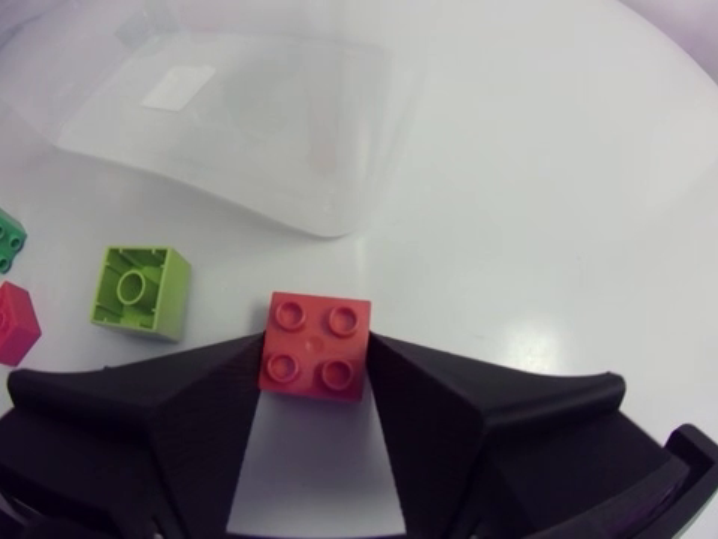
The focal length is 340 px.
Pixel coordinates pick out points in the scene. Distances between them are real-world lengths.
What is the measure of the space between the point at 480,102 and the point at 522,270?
0.099 m

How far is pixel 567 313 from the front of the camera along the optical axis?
12.4 centimetres

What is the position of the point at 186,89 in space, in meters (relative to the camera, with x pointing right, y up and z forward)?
(-0.105, 0.112, 0.169)

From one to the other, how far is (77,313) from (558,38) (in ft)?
1.283

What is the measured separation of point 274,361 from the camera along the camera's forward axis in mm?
116

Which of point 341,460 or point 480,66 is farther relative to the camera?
point 480,66

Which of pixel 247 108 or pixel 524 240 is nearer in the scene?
pixel 524 240

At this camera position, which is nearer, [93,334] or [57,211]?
[93,334]

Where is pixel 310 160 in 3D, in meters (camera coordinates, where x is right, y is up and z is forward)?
(-0.021, 0.049, 0.147)

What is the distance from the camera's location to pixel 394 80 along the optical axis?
0.170 meters

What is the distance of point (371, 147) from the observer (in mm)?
151

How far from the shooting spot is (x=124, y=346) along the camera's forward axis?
0.115 meters

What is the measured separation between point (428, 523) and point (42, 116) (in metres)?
0.365

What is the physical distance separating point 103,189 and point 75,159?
4.9 cm

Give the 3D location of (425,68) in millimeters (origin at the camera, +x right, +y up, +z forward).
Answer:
(43, 119, 175)

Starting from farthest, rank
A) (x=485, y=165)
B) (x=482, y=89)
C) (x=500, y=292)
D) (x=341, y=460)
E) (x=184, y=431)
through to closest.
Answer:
1. (x=482, y=89)
2. (x=485, y=165)
3. (x=500, y=292)
4. (x=341, y=460)
5. (x=184, y=431)

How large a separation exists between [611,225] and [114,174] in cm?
26.7

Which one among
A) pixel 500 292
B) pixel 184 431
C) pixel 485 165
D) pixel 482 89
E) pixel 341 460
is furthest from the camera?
pixel 482 89

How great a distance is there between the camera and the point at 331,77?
0.170 meters

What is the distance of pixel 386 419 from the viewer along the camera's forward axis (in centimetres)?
10.3

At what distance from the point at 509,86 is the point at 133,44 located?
30.3 cm

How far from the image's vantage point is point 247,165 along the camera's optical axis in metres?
0.146

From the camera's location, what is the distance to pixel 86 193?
142 millimetres
